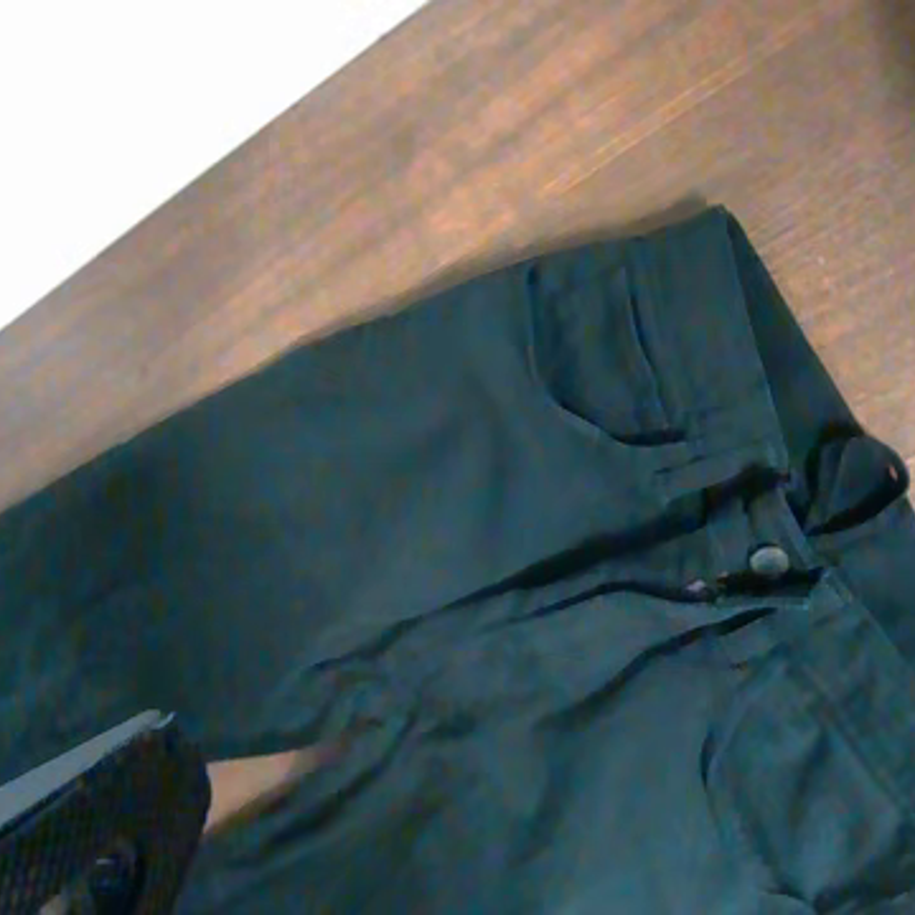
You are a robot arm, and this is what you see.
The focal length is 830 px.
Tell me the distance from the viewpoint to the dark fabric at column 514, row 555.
about 426mm
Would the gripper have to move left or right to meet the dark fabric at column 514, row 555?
left
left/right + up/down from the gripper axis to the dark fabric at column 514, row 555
34mm to the left; 153mm down
